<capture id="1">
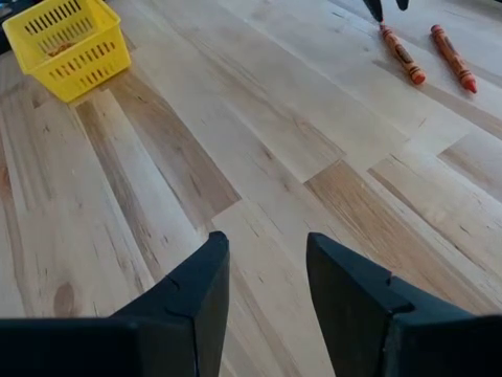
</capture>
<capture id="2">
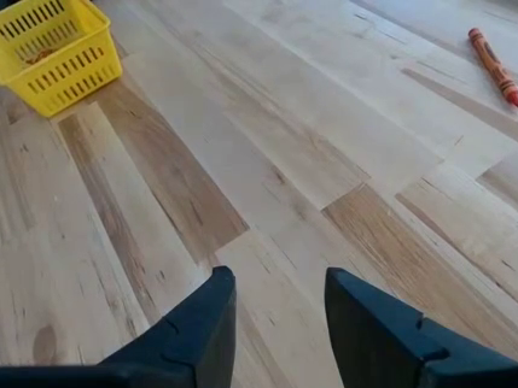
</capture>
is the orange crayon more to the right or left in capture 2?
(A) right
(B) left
(A) right
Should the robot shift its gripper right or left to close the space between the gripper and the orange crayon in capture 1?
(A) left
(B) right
(B) right
